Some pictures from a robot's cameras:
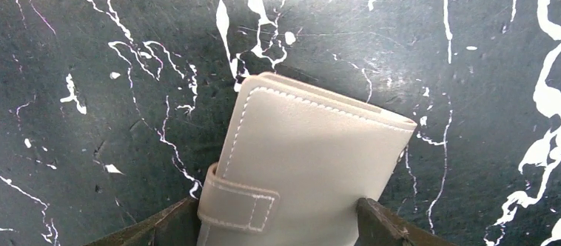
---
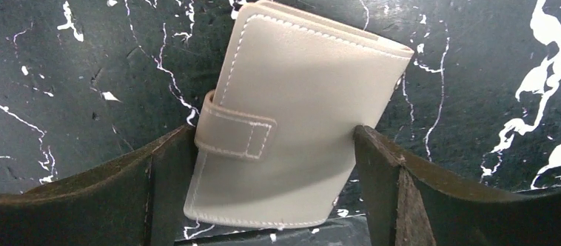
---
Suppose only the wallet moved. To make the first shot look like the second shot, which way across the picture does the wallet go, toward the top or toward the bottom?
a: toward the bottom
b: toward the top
b: toward the top
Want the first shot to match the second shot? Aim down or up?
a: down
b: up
a: down
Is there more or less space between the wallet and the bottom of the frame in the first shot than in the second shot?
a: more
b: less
b: less
